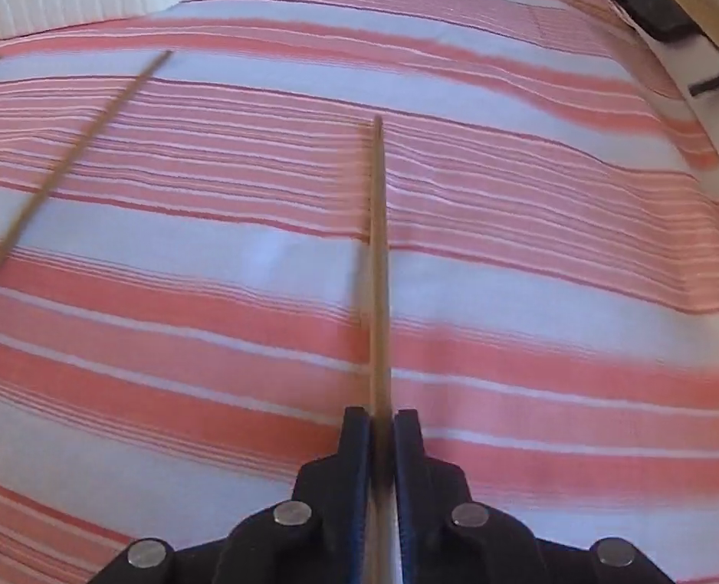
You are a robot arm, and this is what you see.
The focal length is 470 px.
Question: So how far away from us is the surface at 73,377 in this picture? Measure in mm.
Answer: about 121 millimeters

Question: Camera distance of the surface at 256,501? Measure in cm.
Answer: about 11.1 centimeters

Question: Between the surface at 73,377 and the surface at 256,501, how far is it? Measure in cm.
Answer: about 6.7 centimeters

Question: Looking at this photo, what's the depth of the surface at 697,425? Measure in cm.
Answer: about 13.3 centimeters

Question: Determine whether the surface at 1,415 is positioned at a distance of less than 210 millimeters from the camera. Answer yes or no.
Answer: yes

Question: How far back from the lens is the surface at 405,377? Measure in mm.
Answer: about 136 millimeters

